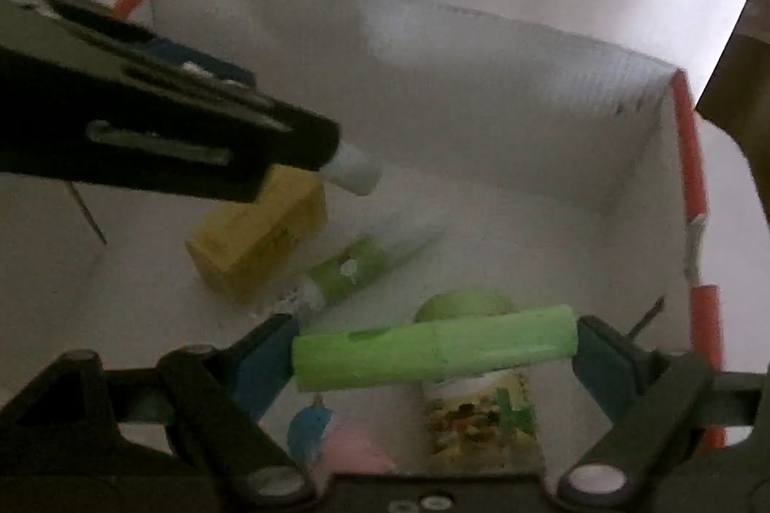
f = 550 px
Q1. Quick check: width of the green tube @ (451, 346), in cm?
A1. around 1.6 cm

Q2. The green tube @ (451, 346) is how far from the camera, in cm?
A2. around 14.1 cm

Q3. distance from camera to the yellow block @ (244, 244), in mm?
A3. around 233 mm

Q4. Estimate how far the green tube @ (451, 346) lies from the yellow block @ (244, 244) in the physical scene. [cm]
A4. around 13.0 cm

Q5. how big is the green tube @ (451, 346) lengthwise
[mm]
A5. around 76 mm

